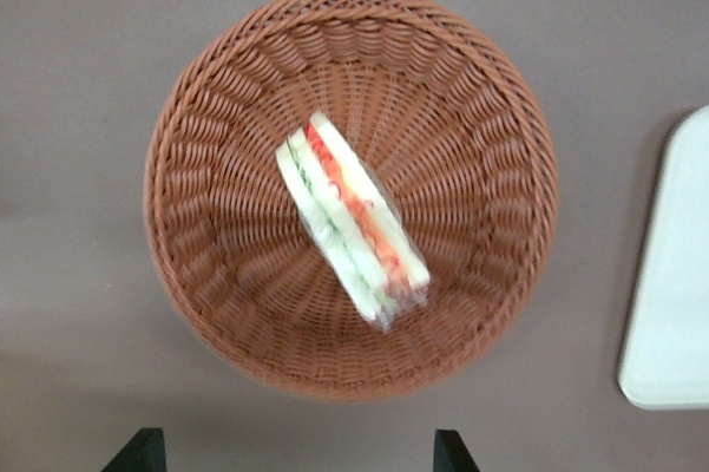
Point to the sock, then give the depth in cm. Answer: sock not found
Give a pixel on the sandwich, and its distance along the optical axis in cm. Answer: (352, 234), 28.3 cm
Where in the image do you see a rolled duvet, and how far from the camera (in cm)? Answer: not visible
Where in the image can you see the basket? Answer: (217, 296)
